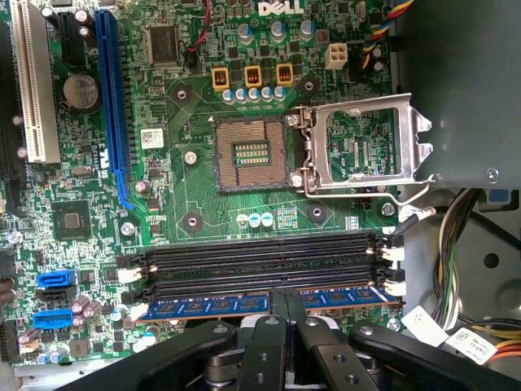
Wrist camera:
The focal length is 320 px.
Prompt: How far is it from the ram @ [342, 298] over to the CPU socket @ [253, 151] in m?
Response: 0.097 metres

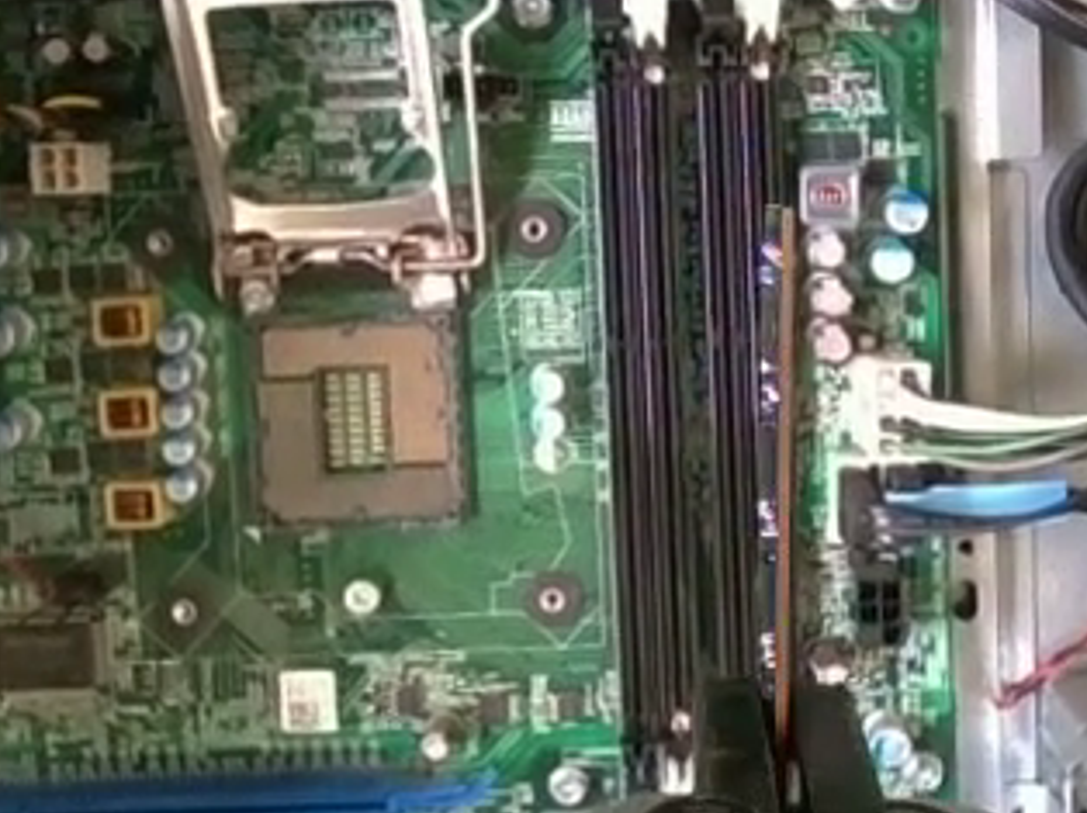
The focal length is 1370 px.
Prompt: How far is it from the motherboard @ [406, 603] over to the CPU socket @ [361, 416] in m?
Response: 0.039 metres

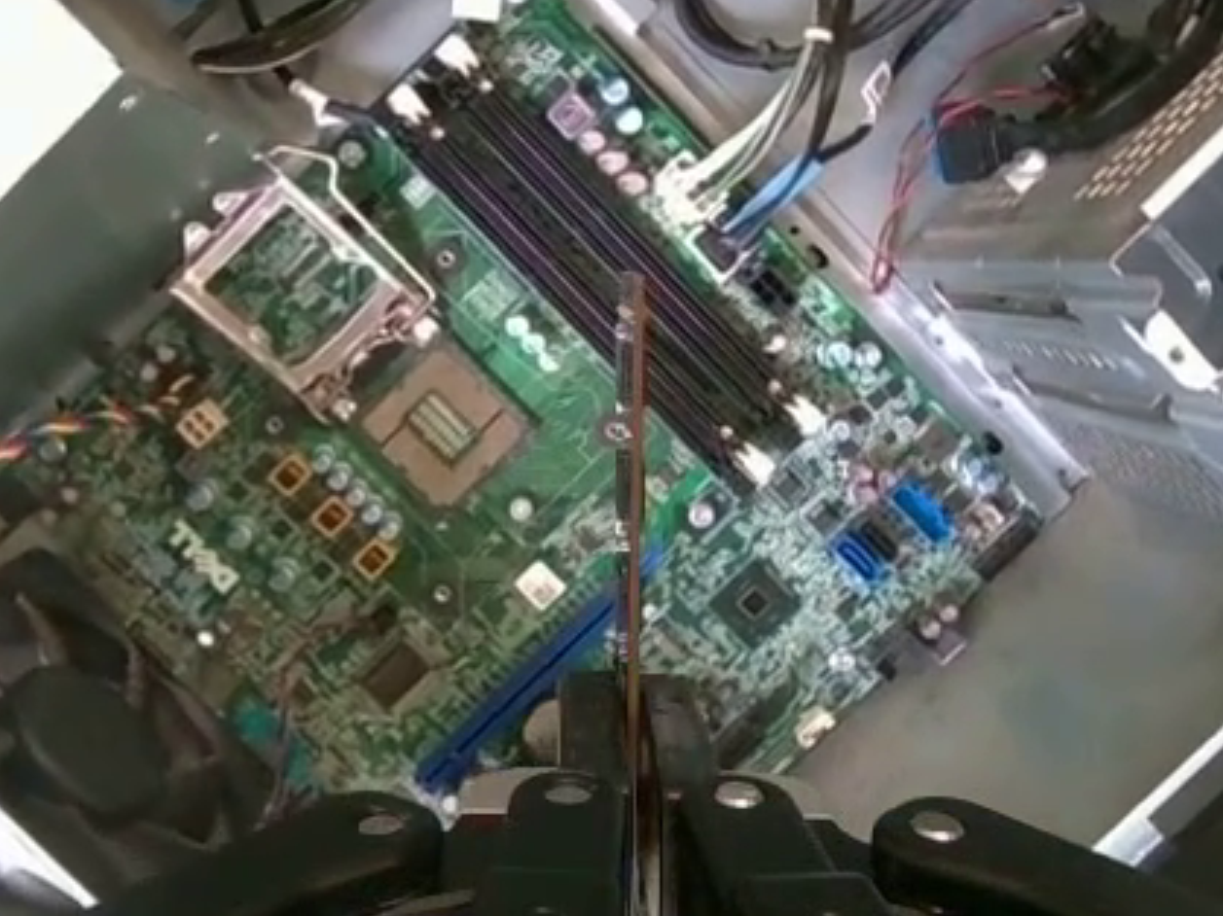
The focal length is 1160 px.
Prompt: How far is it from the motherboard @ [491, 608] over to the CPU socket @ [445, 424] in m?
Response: 0.061 metres

